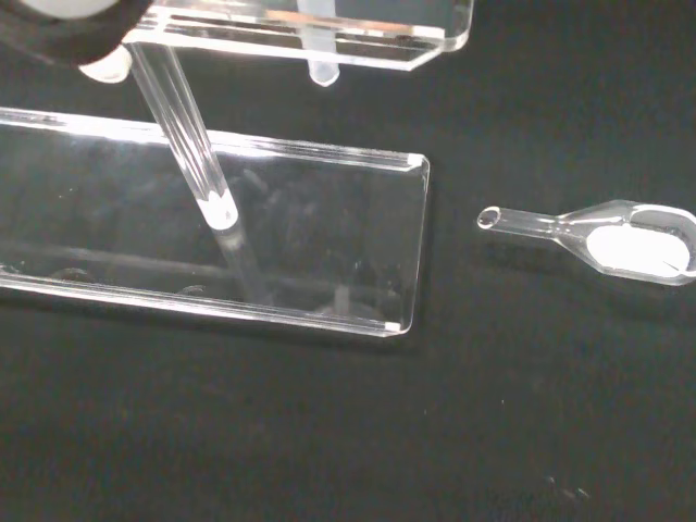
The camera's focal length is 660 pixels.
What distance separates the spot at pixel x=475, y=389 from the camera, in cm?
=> about 29.9 cm
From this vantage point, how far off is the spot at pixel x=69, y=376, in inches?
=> about 11.9 in
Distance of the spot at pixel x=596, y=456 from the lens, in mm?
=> about 288 mm
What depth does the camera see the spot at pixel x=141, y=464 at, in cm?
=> about 28.8 cm
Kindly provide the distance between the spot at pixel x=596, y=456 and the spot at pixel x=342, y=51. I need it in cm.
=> about 21.8 cm
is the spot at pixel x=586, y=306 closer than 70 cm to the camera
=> yep
